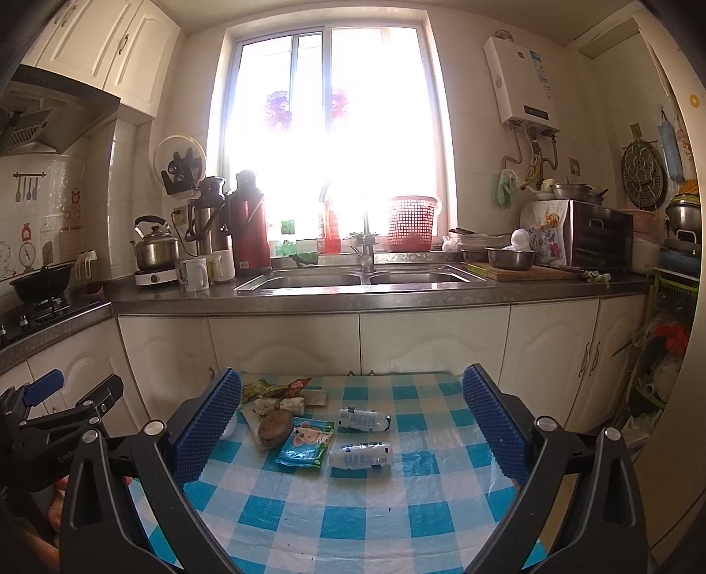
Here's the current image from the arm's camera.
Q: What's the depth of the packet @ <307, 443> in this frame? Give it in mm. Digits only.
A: 402
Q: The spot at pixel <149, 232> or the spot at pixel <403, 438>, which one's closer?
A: spot at pixel <403, 438>
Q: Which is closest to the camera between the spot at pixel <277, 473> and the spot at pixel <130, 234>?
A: spot at pixel <277, 473>
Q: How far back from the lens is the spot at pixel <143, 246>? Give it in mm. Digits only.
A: 811
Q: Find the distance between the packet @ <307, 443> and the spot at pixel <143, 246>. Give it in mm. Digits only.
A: 951
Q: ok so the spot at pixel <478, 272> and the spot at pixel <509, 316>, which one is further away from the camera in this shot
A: spot at pixel <478, 272>
